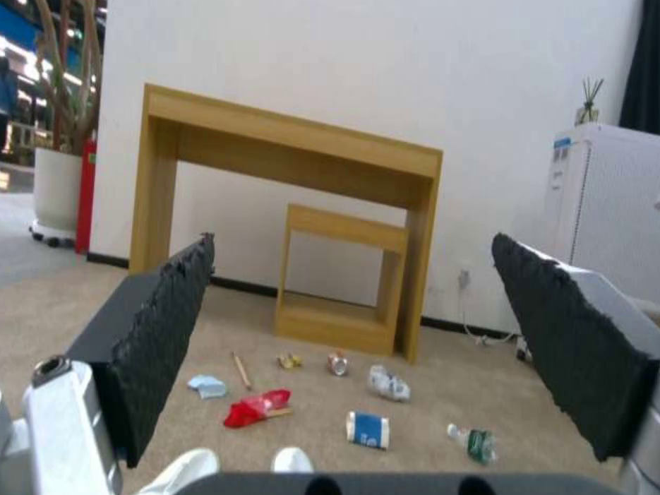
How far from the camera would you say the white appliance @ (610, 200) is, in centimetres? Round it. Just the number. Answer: 164
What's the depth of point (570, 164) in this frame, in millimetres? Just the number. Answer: 1732
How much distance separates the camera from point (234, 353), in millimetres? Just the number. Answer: 1294
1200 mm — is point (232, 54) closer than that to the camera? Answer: nope
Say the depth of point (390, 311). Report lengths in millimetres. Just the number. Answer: 1639
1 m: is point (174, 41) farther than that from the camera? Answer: yep
